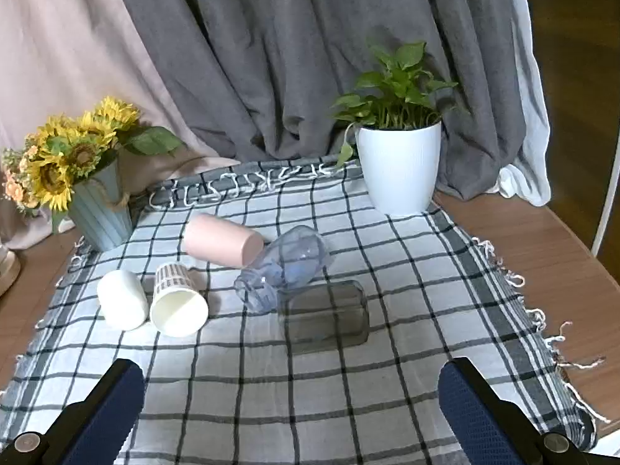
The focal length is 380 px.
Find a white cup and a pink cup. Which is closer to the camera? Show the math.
White cup: at (179, 311), depth: about 46.3 cm
Pink cup: at (210, 238), depth: about 54.6 cm
Compare the depths: 46.3 < 54.6
Answer: white cup
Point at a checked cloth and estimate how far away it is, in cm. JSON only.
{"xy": [252, 440], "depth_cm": 33.8}
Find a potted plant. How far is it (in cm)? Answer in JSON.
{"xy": [393, 115], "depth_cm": 54.5}
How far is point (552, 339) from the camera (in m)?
0.353
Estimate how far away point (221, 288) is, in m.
0.535
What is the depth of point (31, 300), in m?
0.603
